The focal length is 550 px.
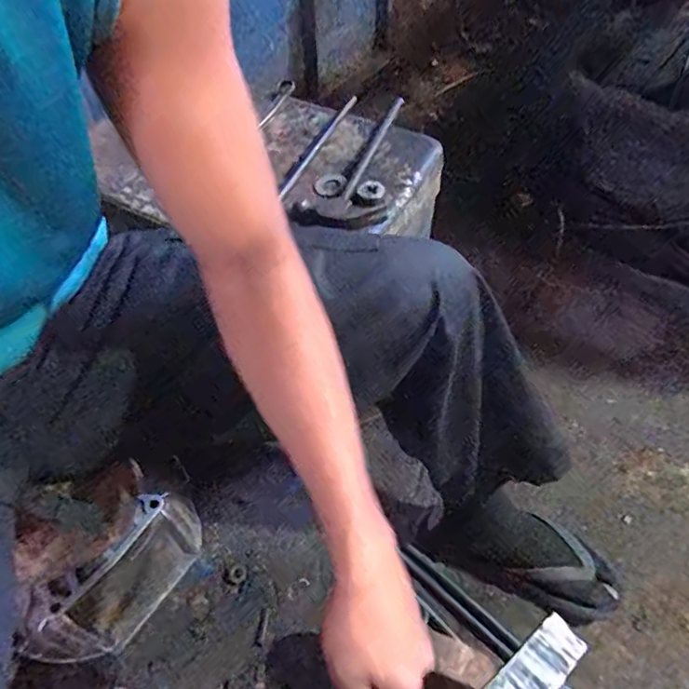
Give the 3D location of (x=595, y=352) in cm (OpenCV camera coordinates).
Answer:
(46.9, 1.5, 103.8)

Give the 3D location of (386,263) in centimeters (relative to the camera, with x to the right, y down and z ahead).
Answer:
(3.7, -7.1, 49.0)

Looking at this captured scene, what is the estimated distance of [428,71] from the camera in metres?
1.672

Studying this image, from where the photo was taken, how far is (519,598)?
76.4 cm

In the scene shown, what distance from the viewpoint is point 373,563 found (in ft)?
1.262

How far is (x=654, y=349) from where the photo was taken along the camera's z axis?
1030 millimetres

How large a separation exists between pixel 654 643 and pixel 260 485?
23.28 inches

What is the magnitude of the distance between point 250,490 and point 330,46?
106.9 centimetres

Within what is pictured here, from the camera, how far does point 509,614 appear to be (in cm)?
75.6

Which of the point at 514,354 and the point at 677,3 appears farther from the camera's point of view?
the point at 677,3

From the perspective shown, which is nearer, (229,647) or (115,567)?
(115,567)

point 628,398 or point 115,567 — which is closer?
point 115,567

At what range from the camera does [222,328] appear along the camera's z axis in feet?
1.340

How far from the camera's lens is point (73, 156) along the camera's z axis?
0.269 m

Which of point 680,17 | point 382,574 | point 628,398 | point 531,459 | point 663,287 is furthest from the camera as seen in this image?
point 680,17

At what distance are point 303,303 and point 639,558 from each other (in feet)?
2.311

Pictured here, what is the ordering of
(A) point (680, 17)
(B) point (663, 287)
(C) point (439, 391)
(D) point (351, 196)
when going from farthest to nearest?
(A) point (680, 17) → (B) point (663, 287) → (D) point (351, 196) → (C) point (439, 391)

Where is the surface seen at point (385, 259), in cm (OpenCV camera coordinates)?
(3.6, -7.5, 49.0)

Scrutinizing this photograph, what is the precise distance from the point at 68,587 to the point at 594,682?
0.664m

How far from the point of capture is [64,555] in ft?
2.025

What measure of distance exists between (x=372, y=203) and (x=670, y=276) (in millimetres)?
750

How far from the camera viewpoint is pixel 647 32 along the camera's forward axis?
149.0 centimetres

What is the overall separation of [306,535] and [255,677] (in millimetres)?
194
